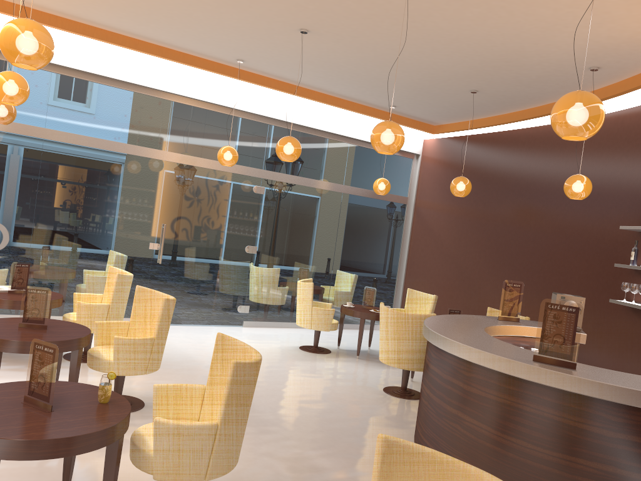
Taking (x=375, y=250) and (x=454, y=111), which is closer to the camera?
(x=454, y=111)

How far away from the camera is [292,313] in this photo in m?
9.74

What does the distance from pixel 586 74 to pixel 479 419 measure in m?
4.72

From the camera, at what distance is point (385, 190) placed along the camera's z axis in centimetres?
926

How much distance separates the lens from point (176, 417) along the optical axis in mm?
3494

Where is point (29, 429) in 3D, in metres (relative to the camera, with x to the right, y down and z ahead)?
(-1.33, 0.87, 2.54)

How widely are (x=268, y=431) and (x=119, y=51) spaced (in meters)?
5.75

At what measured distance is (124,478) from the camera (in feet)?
11.8

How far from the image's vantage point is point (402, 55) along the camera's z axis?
6.74 meters

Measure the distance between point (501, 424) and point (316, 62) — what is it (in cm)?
543

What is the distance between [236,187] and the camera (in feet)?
29.5

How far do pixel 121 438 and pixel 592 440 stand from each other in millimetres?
2663

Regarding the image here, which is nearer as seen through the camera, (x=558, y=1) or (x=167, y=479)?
(x=167, y=479)

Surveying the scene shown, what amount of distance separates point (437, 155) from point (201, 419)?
809cm

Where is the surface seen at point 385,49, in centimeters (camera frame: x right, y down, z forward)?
(78, -227, 660)

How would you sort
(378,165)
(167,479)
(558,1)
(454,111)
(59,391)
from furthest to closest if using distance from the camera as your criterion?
(378,165), (454,111), (558,1), (59,391), (167,479)

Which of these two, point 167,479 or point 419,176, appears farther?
point 419,176

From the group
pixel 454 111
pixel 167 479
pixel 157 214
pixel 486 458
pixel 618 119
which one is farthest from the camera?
pixel 454 111

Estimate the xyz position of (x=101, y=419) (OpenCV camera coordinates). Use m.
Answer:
(-1.09, 0.89, 2.77)

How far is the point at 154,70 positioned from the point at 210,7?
240cm

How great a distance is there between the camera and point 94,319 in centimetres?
593

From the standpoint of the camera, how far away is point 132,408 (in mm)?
4830

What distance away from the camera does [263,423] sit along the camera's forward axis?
16.1ft
